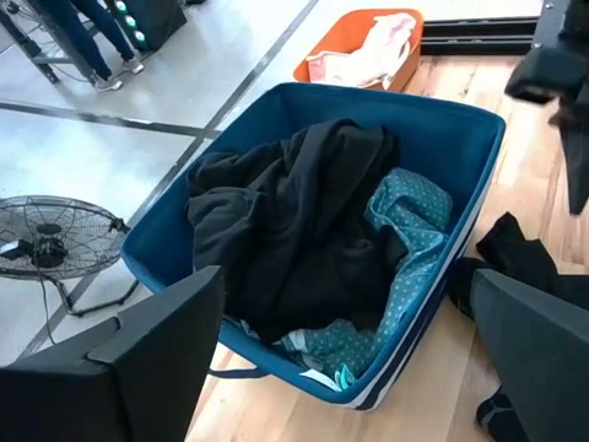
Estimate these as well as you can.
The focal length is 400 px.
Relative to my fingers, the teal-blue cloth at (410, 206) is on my right.
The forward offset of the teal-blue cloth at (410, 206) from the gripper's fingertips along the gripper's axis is twenty-nine centimetres.
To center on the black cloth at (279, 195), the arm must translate left.
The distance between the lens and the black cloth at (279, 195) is thirty-nine centimetres.
